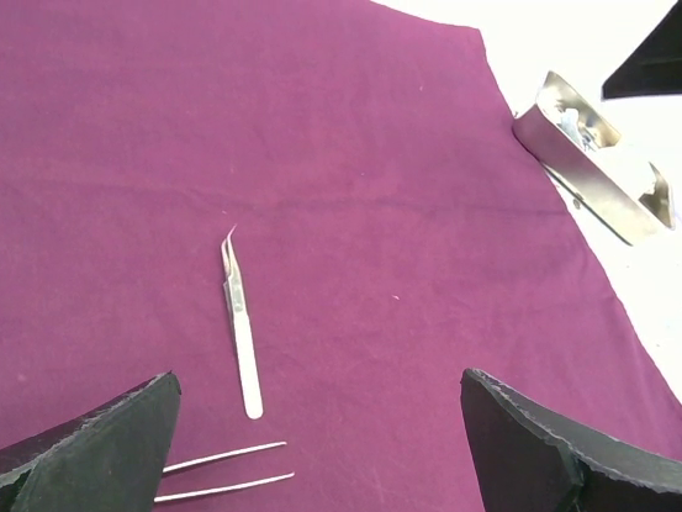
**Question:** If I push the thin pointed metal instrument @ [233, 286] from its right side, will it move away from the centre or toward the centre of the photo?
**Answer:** away from the centre

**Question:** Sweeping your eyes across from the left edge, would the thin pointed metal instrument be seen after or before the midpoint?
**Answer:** before

